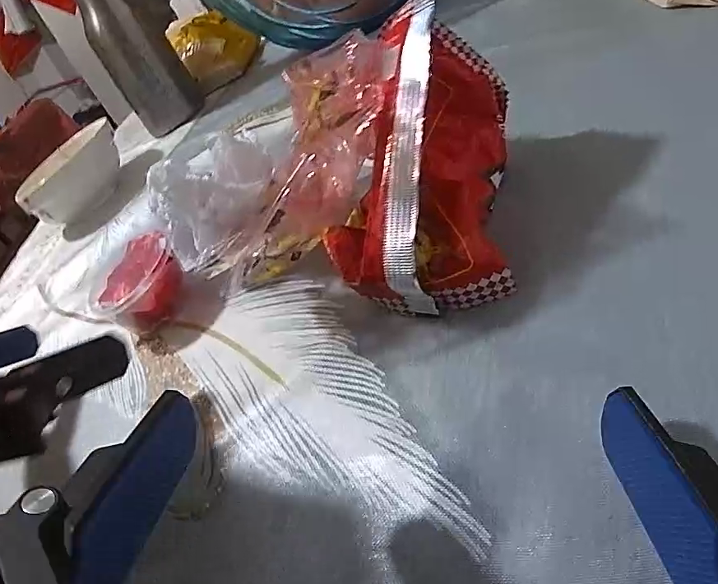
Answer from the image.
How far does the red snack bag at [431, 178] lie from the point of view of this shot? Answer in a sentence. The distance between the lens and the red snack bag at [431, 178] is 160 mm.
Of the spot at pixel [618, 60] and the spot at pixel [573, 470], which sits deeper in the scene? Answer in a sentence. Given the spot at pixel [618, 60] and the spot at pixel [573, 470], the farther one from the lens is the spot at pixel [618, 60].
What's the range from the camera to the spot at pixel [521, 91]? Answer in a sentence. The spot at pixel [521, 91] sits 242 mm from the camera.
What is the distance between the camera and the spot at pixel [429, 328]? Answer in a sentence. The distance between the lens and the spot at pixel [429, 328] is 169 mm.
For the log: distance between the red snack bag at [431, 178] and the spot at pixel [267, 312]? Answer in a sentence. The straight-line distance between the red snack bag at [431, 178] and the spot at pixel [267, 312] is 93 mm.
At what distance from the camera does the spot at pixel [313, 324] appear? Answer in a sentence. The camera sees the spot at pixel [313, 324] at a depth of 196 mm.
